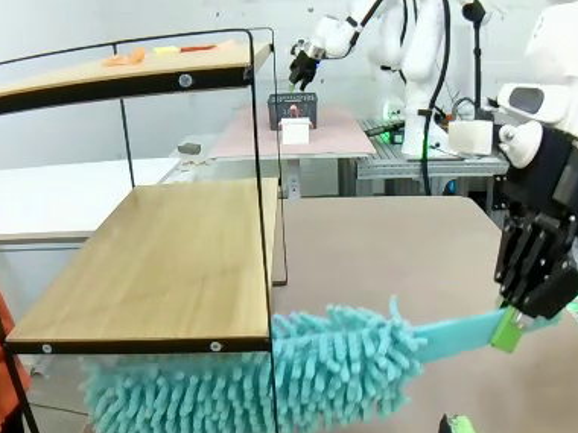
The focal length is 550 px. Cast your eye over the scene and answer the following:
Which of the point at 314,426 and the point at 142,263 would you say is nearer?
the point at 314,426

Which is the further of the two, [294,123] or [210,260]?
[294,123]

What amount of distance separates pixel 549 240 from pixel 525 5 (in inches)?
145.31

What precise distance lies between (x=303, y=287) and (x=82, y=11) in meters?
2.778

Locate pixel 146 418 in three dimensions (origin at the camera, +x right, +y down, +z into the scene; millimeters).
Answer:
(-113, 161, 410)

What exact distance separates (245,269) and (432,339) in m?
0.168

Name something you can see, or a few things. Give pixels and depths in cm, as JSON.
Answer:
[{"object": "shelf", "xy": [149, 266], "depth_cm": 48.3}]

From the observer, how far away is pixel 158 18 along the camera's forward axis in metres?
3.493

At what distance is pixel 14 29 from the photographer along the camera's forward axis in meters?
2.026

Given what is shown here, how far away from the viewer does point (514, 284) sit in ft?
1.456

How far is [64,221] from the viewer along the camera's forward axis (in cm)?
111.1

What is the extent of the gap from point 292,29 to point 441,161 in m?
1.860

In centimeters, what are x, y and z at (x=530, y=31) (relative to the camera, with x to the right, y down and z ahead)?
(170.9, -133.5, 351.2)

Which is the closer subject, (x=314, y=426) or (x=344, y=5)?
(x=314, y=426)

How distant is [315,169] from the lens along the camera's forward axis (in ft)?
9.651

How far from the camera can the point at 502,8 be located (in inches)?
136.21

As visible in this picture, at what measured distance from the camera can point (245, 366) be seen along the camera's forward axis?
1.350ft

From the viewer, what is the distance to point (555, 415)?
49.7 centimetres
